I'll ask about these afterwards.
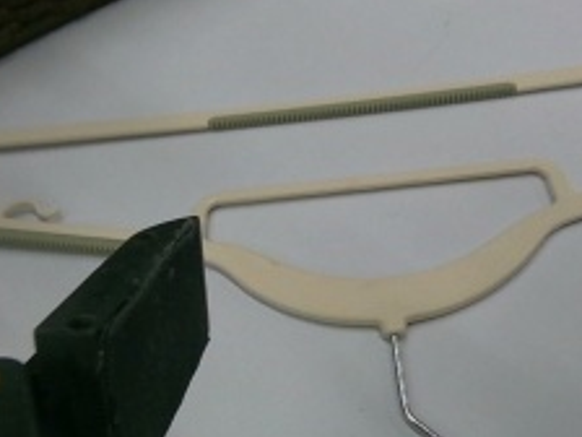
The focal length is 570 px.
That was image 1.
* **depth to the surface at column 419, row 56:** 293 millimetres
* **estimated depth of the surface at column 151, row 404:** 81 millimetres
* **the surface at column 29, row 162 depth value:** 284 millimetres
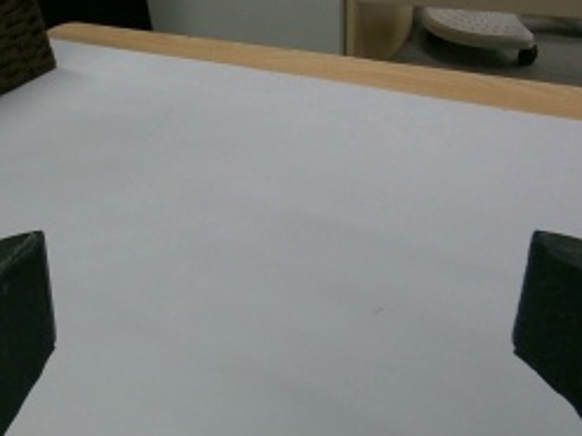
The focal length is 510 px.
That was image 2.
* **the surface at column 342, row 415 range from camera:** 214 millimetres
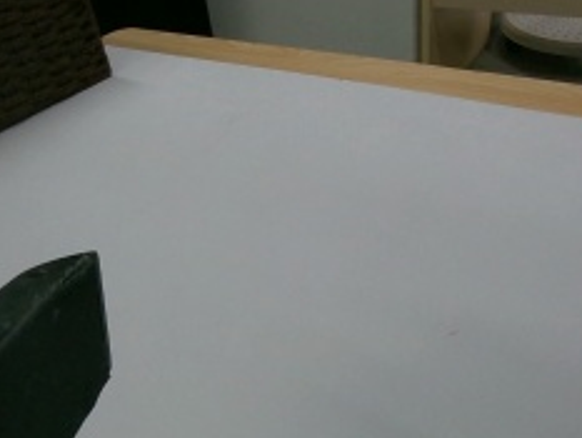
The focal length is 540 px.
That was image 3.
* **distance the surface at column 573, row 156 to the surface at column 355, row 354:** 203 millimetres
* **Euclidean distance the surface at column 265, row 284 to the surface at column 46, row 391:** 215 millimetres
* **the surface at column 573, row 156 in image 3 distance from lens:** 338 millimetres
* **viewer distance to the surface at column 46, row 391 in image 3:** 75 millimetres
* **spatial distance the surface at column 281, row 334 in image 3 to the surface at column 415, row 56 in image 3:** 1428 millimetres
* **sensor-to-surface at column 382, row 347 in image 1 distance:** 190 millimetres
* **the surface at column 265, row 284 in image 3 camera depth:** 288 millimetres
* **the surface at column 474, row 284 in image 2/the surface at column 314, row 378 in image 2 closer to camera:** The surface at column 314, row 378 in image 2
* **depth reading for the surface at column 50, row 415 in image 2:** 216 millimetres
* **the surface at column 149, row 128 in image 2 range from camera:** 410 millimetres
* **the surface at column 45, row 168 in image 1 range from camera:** 281 millimetres
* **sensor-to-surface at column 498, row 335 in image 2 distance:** 241 millimetres
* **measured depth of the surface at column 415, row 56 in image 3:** 1542 millimetres
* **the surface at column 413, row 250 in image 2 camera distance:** 285 millimetres
